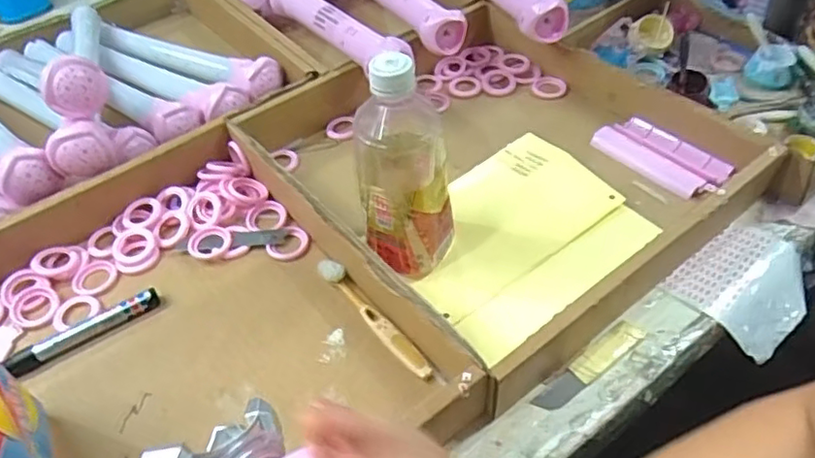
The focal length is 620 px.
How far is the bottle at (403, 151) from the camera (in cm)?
47.7
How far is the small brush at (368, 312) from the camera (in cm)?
49.2
